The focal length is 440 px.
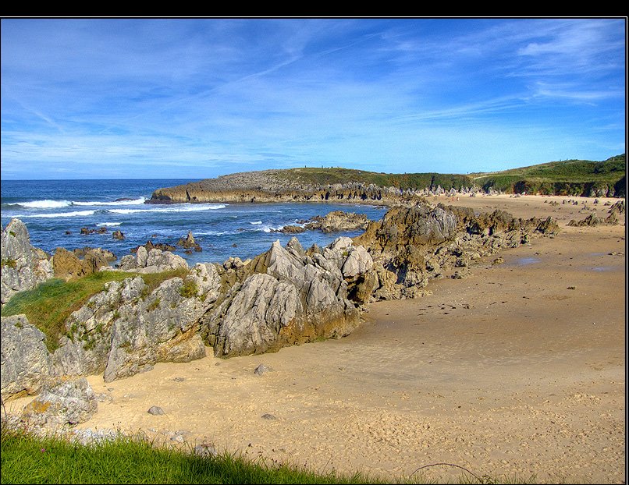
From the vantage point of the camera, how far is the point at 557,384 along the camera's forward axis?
415 inches

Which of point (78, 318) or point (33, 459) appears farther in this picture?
point (78, 318)

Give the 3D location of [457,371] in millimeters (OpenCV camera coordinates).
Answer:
(3859, 3484, 11859)

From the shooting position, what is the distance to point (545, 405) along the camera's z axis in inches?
369

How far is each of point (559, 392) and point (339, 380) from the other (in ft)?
16.8

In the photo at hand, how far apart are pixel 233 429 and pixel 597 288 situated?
17652 mm

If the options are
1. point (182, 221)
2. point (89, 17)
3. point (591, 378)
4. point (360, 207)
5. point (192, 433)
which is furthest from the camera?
point (360, 207)

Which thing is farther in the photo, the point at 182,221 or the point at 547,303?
the point at 182,221

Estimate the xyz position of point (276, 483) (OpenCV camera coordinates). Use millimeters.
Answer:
(-458, 2913, 5287)

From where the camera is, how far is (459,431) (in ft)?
27.4

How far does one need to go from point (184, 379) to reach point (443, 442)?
6639mm

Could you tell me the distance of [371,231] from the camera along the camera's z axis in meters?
32.5

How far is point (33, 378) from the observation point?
9.52 meters

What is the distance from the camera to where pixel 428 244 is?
32879mm

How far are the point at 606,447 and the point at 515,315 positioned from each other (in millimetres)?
9298

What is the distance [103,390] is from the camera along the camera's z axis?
10.3m

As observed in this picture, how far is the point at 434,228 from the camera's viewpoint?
34.1m

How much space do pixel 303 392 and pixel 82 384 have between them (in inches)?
191

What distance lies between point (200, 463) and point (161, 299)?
7.20 meters

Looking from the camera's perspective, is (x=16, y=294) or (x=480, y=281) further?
(x=480, y=281)

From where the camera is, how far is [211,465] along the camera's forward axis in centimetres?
569

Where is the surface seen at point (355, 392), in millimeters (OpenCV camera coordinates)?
(975, 3581, 10463)

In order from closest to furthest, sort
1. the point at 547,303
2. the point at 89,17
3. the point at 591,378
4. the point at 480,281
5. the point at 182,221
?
1. the point at 89,17
2. the point at 591,378
3. the point at 547,303
4. the point at 480,281
5. the point at 182,221
